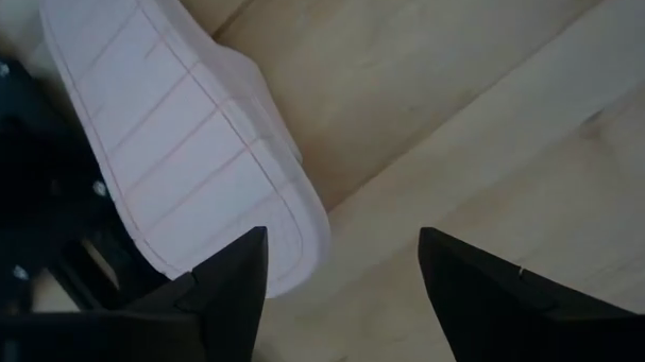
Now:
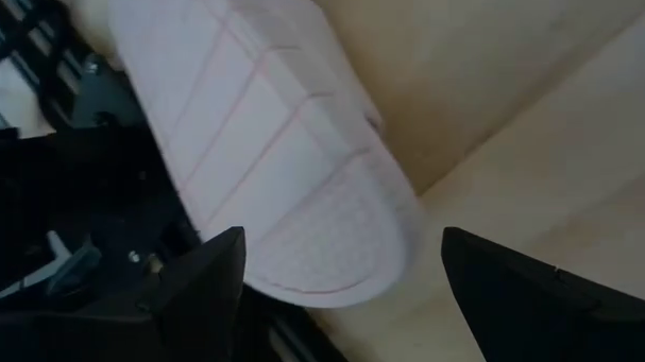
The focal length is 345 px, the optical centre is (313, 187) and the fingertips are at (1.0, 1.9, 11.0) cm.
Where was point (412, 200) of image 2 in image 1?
[326, 216]
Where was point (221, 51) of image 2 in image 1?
[183, 90]
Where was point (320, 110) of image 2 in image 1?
[266, 148]
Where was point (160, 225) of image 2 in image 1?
[65, 238]
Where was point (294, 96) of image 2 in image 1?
[247, 135]
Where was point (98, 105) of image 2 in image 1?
[5, 108]
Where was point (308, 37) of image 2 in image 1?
[255, 92]
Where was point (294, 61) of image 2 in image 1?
[249, 109]
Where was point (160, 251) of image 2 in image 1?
[60, 265]
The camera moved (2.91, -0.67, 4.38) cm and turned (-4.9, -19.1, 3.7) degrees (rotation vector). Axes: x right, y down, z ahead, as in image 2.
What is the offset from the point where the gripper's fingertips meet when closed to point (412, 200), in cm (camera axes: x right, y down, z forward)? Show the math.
Match in image 1: (326, 216)
Lens distortion: small
Corrected for the turn = (326, 216) rotated by (4.9, 19.1, -3.7) degrees = (448, 182)
Disparity in x = 448 - 412 = 36 px
Pixels from centre = 448 - 313 = 135 px
Depth = (focal length * move right - pixels from centre * move ahead) / disparity = (345 * 2.91 - 135 * 4.38) / 36 = (1003.95 - 591.3) / 36 = 412.65 / 36 = 11.5 cm
Right of the camera = (x - centre x) * depth / focal length = (412 - 313) * 11.5 / 345 = 3.3 cm
Down from the camera = (y - centre y) * depth / focal length = (200 - 187) * 11.5 / 345 = 0.4 cm
From the fingertips = (right, down, depth) - fingertips = (3.3, 0.4, 11.5) - (1.0, 1.9, 11.0) = (2.3, -1.5, 0.5) cm
Would closing now pinch that exact spot? maybe
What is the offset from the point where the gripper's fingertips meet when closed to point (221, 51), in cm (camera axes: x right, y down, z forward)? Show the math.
Match in image 1: (183, 90)
Lens distortion: small
Corrected for the turn = (183, 90) rotated by (4.9, 19.1, -3.7) degrees = (295, 70)
Disparity in x = 295 - 221 = 74 px
Pixels from centre = 295 - 313 = -18 px
Depth = (focal length * move right - pixels from centre * move ahead) / disparity = (345 * 2.91 - (-18) * 4.38) / 74 = (1003.95 - (-78.84)) / 74 = 1082.79 / 74 = 14.6 cm
Right of the camera = (x - centre x) * depth / focal length = (221 - 313) * 14.6 / 345 = -3.9 cm
Down from the camera = (y - centre y) * depth / focal length = (51 - 187) * 14.6 / 345 = -5.8 cm
From the fingertips = (right, down, depth) - fingertips = (-3.9, -5.8, 14.6) - (1.0, 1.9, 11.0) = (-4.9, -7.7, 3.6) cm
Would closing now pinch that exact spot? no
